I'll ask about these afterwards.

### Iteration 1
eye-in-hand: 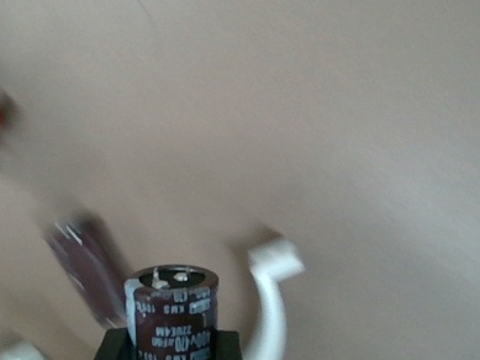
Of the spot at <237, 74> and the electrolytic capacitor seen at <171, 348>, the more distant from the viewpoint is the spot at <237, 74>.
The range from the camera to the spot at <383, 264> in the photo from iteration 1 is 0.303 m.

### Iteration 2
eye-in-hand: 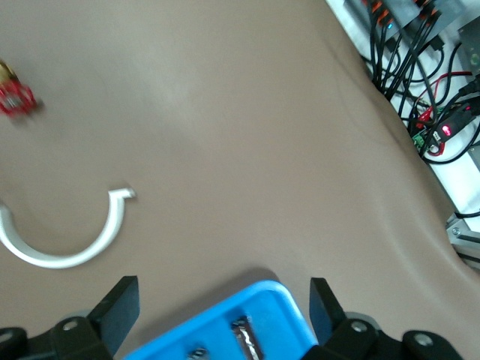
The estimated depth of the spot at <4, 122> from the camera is 0.406 m.
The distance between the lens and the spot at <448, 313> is 0.451 m.
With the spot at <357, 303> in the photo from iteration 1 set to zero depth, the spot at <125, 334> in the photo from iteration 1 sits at -0.157 m.
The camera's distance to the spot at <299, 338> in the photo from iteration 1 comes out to 0.311 m.
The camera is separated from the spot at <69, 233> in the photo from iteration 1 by 0.272 m.
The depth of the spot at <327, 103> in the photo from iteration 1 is 0.276 m.
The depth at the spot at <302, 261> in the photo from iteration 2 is 0.435 m.
